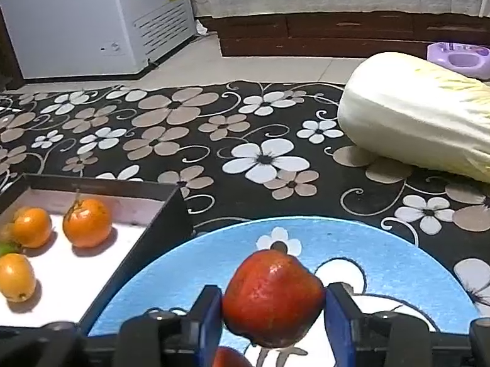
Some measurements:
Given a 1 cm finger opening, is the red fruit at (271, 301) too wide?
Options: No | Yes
Yes

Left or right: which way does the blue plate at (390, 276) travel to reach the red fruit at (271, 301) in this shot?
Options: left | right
left

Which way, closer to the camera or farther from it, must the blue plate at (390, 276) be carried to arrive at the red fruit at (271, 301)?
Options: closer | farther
closer

